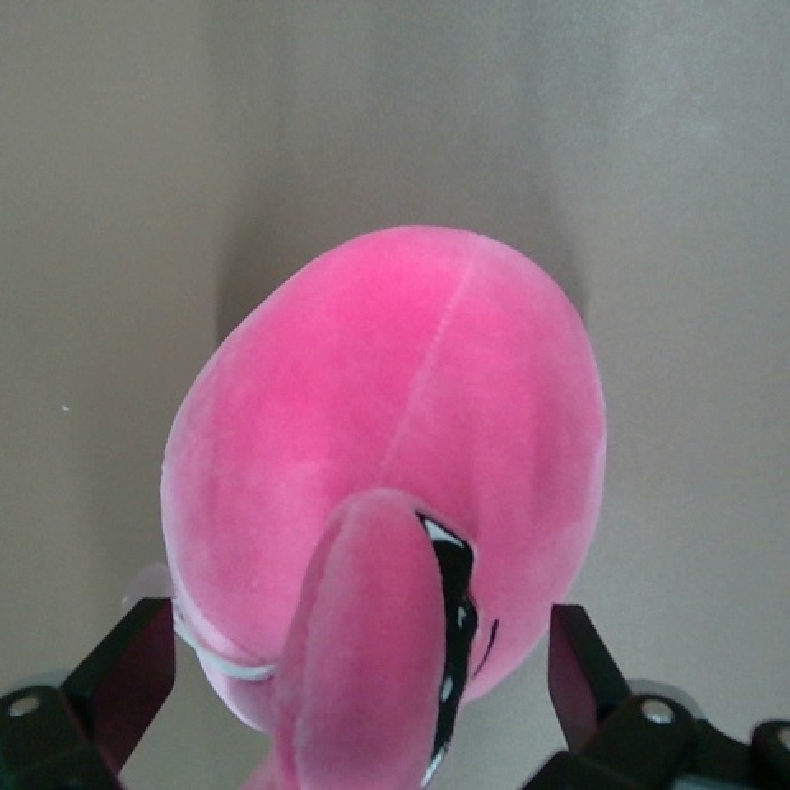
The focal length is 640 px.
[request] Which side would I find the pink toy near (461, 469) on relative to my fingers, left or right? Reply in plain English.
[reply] Should be right.
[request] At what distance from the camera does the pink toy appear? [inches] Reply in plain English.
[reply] Approximately 6.3 in.
